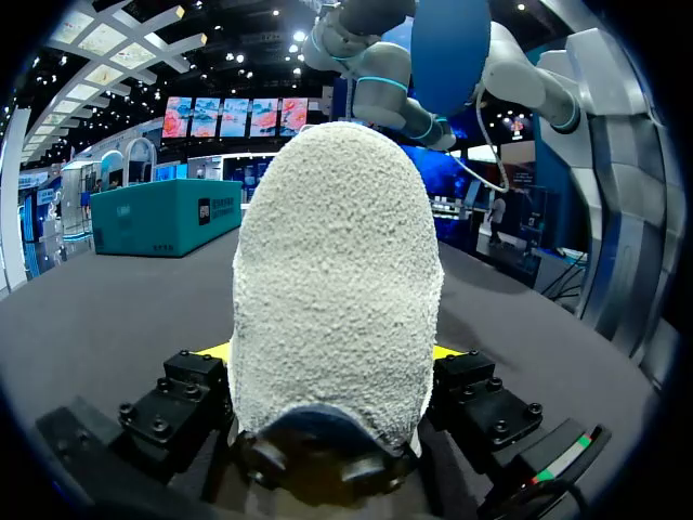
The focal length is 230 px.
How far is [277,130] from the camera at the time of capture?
432.4cm

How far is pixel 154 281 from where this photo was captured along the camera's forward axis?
240 millimetres

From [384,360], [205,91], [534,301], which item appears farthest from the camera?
[205,91]

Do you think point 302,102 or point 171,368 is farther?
point 302,102

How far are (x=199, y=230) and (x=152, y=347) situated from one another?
333 mm

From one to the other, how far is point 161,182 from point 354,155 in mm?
398

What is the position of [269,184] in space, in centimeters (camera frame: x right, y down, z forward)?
(-2.1, -2.2, 6.3)

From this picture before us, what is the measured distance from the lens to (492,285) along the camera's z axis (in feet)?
1.000

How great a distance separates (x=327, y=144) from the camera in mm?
62

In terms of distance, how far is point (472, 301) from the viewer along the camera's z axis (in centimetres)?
25.1

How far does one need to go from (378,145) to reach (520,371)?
0.192 meters

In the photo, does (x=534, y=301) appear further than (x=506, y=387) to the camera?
Yes

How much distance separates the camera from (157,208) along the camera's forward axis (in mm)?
304

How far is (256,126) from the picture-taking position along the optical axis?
4177 millimetres

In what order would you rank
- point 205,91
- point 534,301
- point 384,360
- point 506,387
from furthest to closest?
point 205,91 → point 534,301 → point 506,387 → point 384,360

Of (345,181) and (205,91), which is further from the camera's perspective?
(205,91)

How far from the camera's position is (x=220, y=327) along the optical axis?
17.5 centimetres

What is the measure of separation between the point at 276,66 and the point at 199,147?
2447 mm

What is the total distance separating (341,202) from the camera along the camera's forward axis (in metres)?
0.061

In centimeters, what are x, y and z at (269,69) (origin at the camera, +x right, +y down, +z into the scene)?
(-151.1, -408.3, 349.7)

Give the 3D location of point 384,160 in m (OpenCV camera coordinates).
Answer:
(0.014, -0.030, 0.063)

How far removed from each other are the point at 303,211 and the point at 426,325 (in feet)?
0.154

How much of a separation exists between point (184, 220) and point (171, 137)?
18.189 ft
